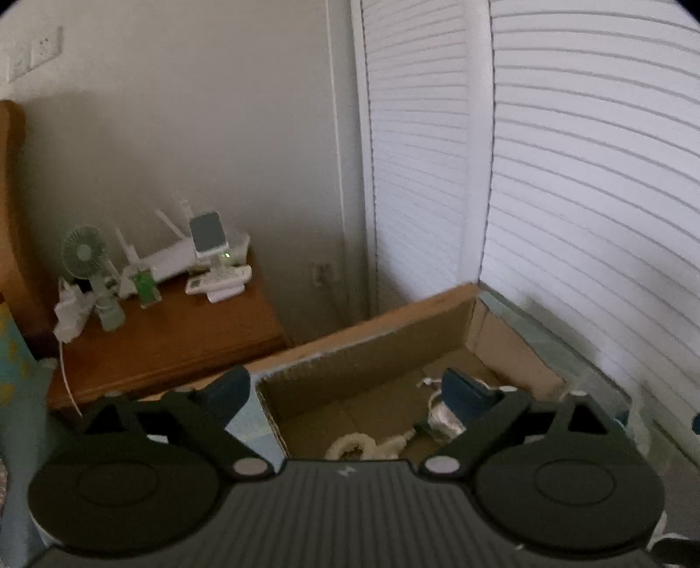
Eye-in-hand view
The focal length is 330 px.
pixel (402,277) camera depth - 819 mm
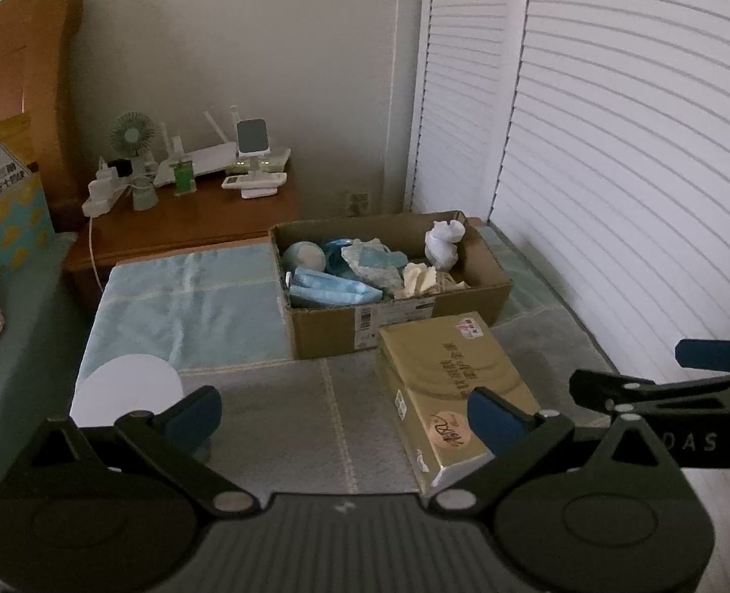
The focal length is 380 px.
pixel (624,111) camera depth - 300 mm
